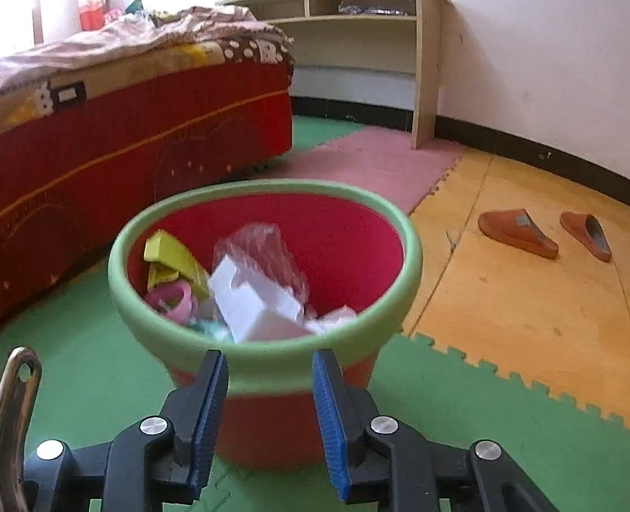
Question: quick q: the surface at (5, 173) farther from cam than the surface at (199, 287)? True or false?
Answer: True

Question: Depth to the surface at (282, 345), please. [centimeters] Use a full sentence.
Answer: In this image, the depth of the surface at (282, 345) is roughly 18.9 cm.

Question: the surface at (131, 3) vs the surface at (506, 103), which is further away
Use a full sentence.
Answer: Between the surface at (131, 3) and the surface at (506, 103), the more distant from the lens is the surface at (131, 3).

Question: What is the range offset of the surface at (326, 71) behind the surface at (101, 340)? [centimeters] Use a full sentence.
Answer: The additional distance from the camera to the surface at (326, 71), beyond the surface at (101, 340), is 135.3 cm.

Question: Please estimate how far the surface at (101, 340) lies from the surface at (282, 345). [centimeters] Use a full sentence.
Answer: The estimated distance from the surface at (282, 345) to the surface at (101, 340) is 46.9 cm.

